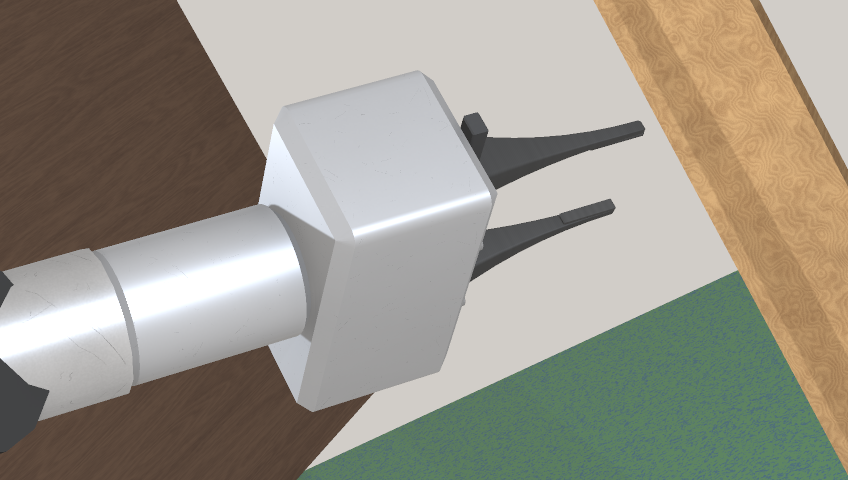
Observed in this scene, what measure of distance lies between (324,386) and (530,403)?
414.0cm

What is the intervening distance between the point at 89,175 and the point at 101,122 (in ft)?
0.497

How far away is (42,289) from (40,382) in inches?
1.18

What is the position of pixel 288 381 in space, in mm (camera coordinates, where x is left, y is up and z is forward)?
(47, -50, 901)

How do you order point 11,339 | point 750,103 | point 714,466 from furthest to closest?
point 714,466 > point 750,103 > point 11,339

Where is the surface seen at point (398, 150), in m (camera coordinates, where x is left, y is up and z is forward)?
(0.008, 0.029, 0.839)

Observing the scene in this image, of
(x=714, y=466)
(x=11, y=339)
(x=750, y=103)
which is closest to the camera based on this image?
(x=11, y=339)

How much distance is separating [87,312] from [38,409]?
3.4 centimetres

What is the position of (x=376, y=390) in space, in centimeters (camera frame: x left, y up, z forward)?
(1.7, -5.3, 90.8)

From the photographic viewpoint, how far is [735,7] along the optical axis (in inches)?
71.91

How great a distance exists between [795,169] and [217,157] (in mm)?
3837

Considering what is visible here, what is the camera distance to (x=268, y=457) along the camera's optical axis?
5364 mm

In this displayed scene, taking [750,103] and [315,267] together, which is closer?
[315,267]

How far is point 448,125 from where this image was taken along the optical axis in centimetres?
84.8

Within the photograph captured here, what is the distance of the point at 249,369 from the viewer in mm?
5424

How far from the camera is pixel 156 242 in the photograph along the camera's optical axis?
0.843 m

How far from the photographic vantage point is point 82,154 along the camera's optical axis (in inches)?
205.24

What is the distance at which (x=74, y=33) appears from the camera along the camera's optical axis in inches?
210.40

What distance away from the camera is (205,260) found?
0.839m

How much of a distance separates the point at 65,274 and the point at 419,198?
0.116 m

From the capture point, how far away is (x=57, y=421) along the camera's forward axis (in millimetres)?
4840

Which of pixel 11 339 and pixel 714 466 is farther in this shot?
pixel 714 466

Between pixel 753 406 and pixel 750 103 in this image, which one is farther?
pixel 753 406
